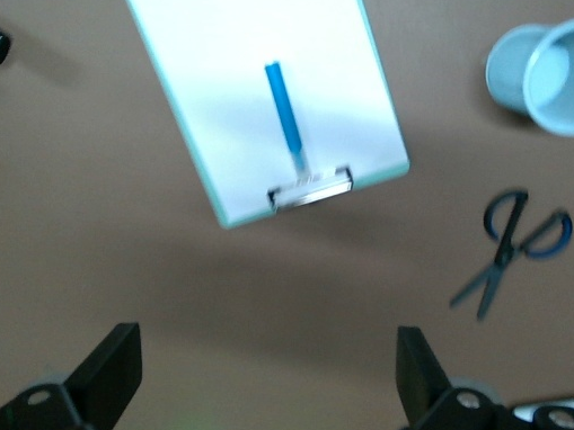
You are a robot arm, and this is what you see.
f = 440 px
What is the Euclidean distance from the gripper fingertips to the blue marker seen at (272, 69)?
a. 692 mm b. 154 mm c. 1467 mm d. 326 mm
Answer: d.
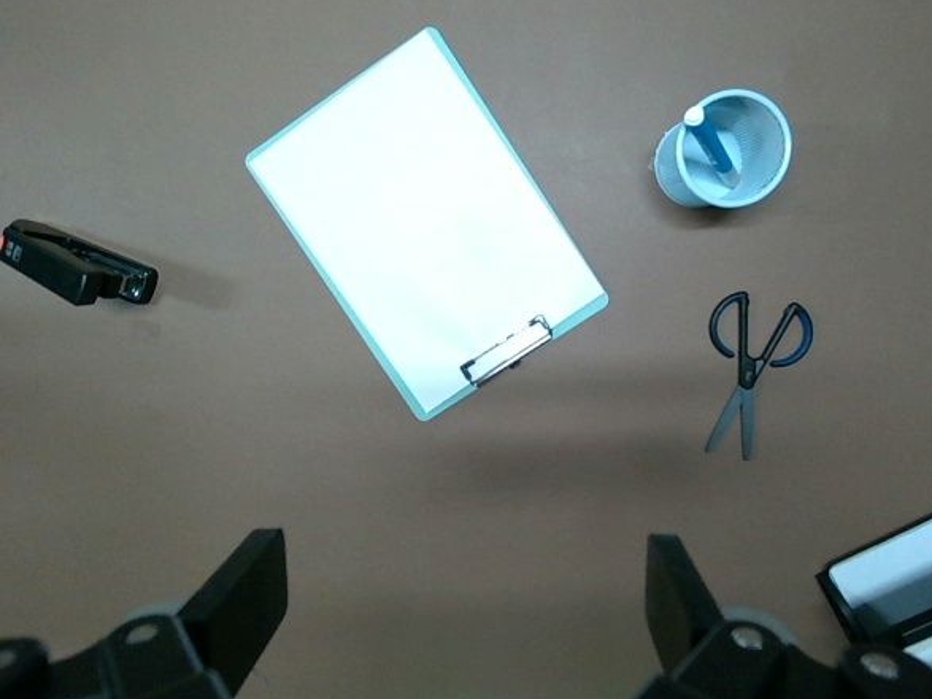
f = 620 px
What is the Euclidean distance from the gripper fingertips to the blue marker?
a. 667 mm b. 1117 mm c. 398 mm
Answer: c.
